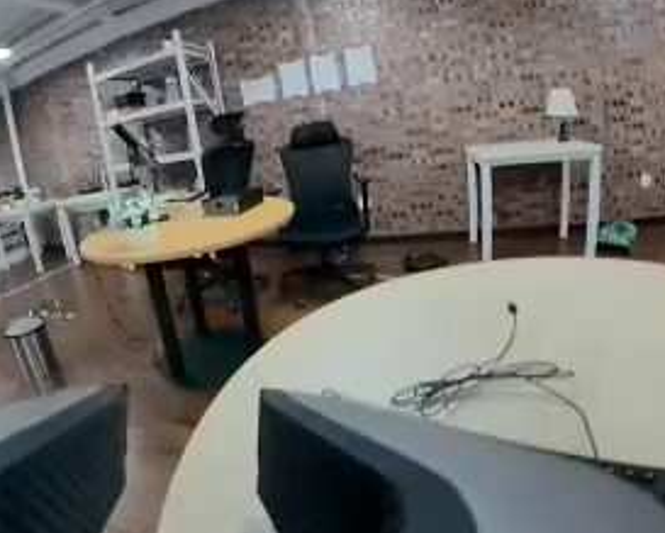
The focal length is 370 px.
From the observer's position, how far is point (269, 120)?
2930 mm

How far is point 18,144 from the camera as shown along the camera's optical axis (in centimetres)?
328.7

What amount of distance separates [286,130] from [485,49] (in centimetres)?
166.5

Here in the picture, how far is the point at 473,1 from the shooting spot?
2.38 metres

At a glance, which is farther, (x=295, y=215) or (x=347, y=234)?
(x=295, y=215)

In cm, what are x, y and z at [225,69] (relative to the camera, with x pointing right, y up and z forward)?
(-83.9, 171.2, 279.3)

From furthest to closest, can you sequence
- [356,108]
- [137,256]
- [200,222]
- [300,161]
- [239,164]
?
[356,108] > [300,161] > [239,164] > [200,222] > [137,256]

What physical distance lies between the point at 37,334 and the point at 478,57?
3403mm

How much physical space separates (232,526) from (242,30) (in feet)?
10.78

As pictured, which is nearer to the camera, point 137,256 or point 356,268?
point 137,256

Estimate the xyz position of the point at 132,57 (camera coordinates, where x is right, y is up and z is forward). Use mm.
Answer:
(-1843, 2075, 2832)

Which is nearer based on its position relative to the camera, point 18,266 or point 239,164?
point 239,164

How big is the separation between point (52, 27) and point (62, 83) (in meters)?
0.93

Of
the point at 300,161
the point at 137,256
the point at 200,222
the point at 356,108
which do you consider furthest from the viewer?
the point at 356,108

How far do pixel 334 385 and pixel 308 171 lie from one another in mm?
2120

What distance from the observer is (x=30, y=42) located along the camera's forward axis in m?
2.28

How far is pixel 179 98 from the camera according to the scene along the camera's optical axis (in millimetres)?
2609

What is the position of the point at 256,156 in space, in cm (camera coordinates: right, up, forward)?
(-62.4, 95.5, 307.1)

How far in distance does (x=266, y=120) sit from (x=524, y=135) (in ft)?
6.66

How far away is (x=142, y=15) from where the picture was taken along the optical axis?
261.0 cm

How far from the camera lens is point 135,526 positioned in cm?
93.5

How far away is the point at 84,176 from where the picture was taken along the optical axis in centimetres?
339.2

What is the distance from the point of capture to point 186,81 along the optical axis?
231.6 centimetres
